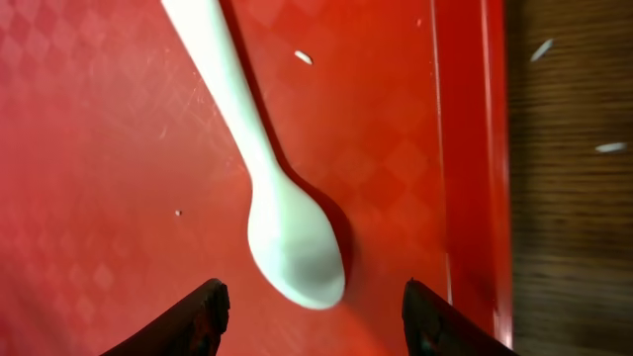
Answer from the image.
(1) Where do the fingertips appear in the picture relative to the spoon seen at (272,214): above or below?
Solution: below
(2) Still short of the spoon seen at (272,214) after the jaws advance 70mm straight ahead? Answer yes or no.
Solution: no
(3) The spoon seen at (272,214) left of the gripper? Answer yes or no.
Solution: yes
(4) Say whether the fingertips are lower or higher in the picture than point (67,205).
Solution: lower
